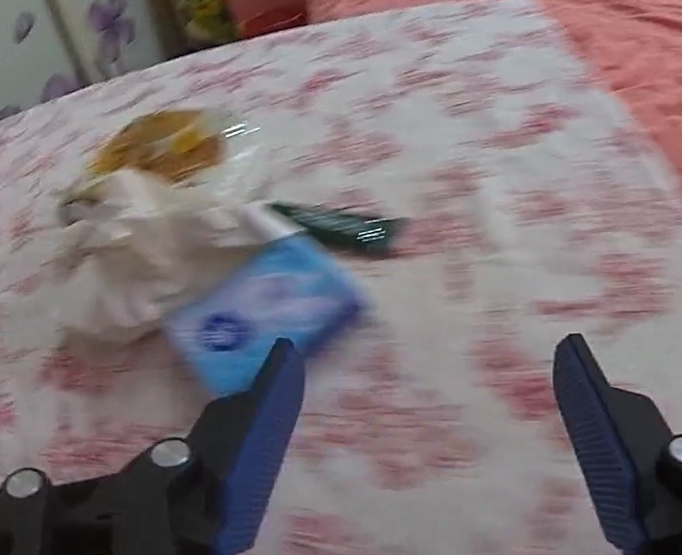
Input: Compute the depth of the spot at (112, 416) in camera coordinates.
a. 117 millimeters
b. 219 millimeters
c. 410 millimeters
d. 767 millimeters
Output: b. 219 millimeters
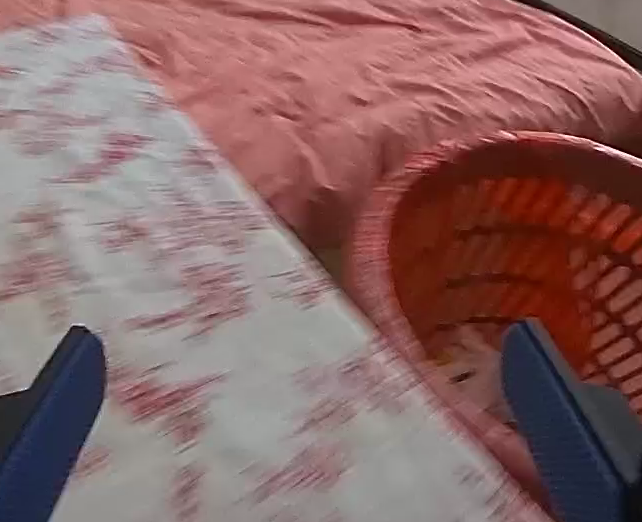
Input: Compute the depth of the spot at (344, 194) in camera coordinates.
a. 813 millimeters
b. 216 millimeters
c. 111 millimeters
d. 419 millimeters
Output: a. 813 millimeters
